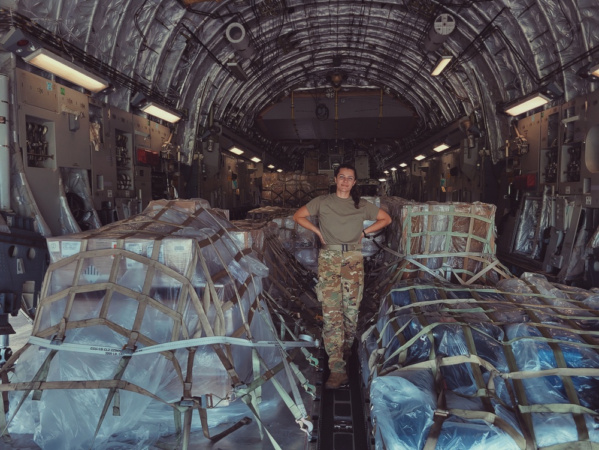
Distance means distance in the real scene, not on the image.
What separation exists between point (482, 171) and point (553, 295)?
7.63 metres

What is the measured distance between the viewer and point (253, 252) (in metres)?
4.54

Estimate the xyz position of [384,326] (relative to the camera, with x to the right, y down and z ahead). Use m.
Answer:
(0.71, 0.84, 3.23)

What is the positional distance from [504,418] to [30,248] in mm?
5408

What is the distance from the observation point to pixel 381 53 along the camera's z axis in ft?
40.8

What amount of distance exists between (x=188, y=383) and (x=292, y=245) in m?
5.49

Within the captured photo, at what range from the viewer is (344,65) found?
14.1 meters

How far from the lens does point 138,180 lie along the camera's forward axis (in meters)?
8.55

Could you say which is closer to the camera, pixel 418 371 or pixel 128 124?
pixel 418 371

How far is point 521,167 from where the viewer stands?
9.09m

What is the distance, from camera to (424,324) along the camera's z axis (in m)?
2.86

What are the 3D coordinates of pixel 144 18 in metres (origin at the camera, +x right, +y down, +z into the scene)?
(-2.97, -3.95, 7.43)

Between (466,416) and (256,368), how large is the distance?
1.48m

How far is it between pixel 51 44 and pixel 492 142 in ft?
31.5

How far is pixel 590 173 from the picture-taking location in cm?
661

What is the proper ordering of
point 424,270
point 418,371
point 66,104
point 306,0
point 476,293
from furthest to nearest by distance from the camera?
1. point 306,0
2. point 66,104
3. point 424,270
4. point 476,293
5. point 418,371

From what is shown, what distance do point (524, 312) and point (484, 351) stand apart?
856mm

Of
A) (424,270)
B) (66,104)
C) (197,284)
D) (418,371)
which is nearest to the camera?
(418,371)

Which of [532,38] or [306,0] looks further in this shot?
[306,0]

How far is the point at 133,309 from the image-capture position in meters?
2.82

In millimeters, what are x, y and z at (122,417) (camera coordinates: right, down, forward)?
(-1174, 1273, 2578)

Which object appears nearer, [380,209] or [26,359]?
[26,359]

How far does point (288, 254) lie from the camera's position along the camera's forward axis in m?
7.58
